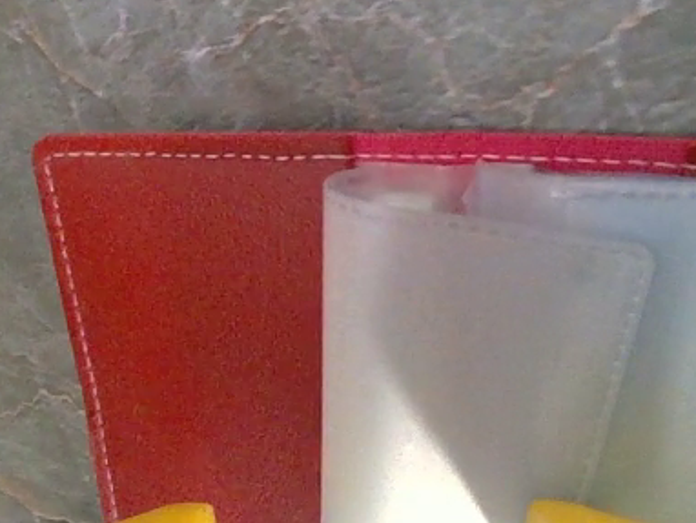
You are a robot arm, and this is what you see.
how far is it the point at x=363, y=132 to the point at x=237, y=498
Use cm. about 6.7 centimetres
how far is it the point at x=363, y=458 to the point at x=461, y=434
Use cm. about 1.5 centimetres
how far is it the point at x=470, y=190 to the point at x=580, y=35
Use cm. about 2.2 centimetres
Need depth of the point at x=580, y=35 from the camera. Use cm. about 8.2 centimetres
